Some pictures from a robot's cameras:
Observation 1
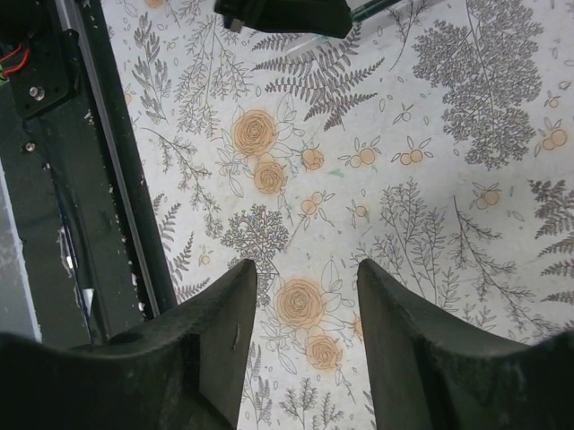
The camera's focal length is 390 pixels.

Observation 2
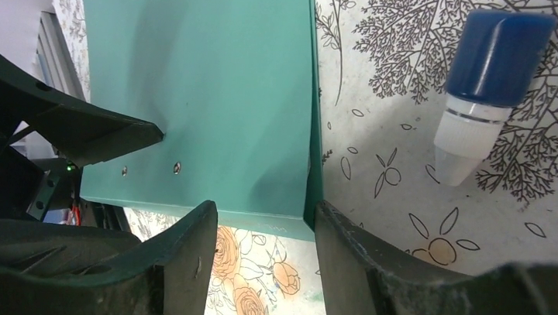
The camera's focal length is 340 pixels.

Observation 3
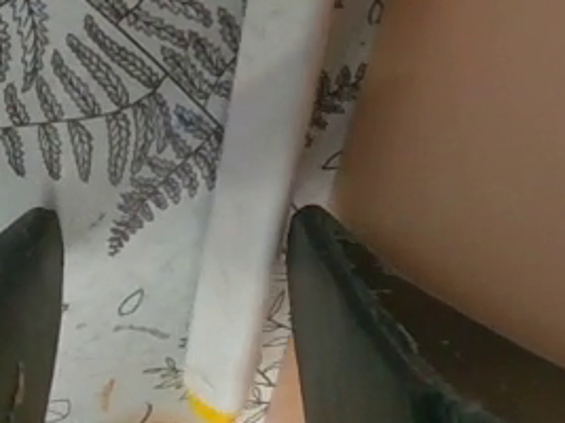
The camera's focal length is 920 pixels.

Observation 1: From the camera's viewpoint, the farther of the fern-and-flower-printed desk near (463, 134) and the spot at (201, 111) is the spot at (201, 111).
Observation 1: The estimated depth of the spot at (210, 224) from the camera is 340 mm.
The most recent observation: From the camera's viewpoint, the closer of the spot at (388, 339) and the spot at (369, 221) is the spot at (388, 339).
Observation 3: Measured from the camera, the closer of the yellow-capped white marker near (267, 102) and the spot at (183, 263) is the yellow-capped white marker near (267, 102).
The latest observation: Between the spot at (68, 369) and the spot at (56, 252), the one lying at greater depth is the spot at (68, 369).
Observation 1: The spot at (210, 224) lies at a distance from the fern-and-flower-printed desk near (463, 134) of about 216 mm.
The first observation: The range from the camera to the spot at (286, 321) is 312 mm.
